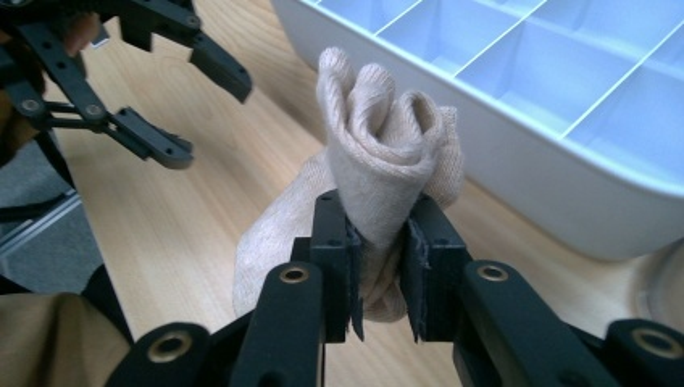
If I'm looking through this camera, how far away is the bunched beige sock seen at (387, 152)? In cm, please. Number only.
7.4

Range to the spot at pixel (592, 86)? In cm, please. Number only.
19.0

So how much further back is the spot at pixel (89, 315) than the spot at pixel (489, 292), then? In cm, please. Number only.
21.8

